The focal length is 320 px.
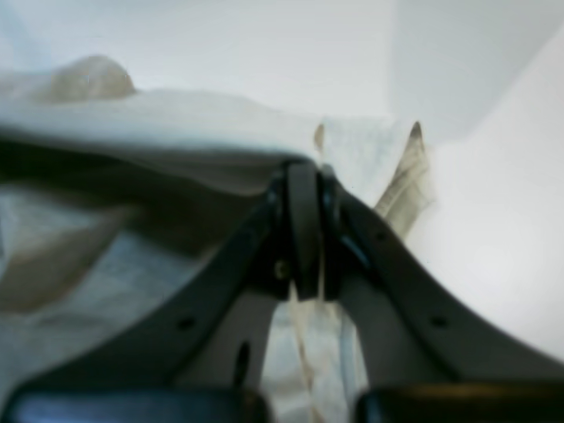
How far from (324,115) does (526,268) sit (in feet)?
0.540

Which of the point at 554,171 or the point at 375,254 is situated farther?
the point at 554,171

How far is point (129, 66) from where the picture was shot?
0.761 ft

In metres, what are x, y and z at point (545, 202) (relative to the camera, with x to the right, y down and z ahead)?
(0.177, -0.006, 0.198)

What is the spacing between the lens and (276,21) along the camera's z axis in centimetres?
24.0

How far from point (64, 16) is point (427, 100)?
266mm

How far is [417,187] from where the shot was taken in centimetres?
20.3

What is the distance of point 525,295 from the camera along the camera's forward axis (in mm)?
184

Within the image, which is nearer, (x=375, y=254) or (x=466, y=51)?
(x=375, y=254)

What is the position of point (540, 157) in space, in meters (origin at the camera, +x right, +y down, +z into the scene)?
(0.181, -0.038, 0.206)

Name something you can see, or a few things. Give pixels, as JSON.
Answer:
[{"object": "t-shirt", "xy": [173, 129]}]

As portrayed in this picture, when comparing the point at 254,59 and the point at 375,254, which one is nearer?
the point at 375,254

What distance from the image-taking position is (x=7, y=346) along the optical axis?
0.174 meters

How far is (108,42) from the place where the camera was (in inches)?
9.35

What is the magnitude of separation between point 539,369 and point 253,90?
219mm

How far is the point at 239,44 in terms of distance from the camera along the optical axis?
23.5 centimetres

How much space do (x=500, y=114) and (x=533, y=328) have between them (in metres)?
0.145

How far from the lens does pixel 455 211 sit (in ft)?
0.654
